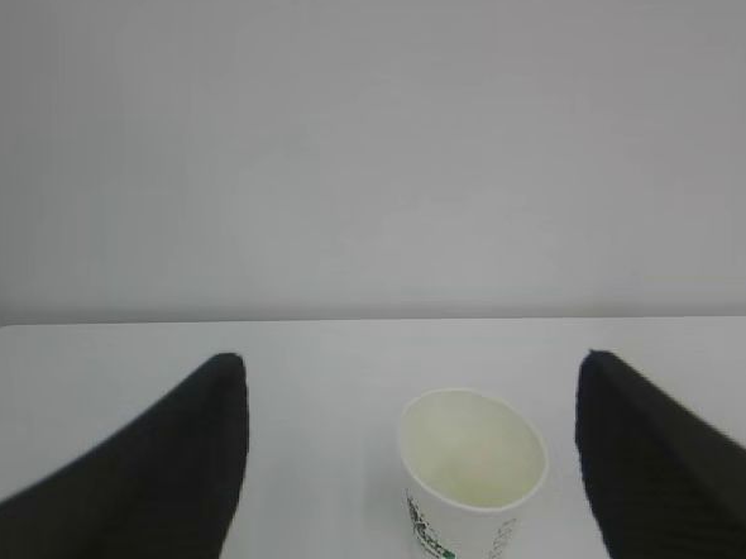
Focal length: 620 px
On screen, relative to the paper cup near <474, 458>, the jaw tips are higher.
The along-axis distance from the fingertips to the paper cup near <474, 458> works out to 0.239 metres.
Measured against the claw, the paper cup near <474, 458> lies right.
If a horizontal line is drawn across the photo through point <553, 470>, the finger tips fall above it.
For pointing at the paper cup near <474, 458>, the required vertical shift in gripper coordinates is down.
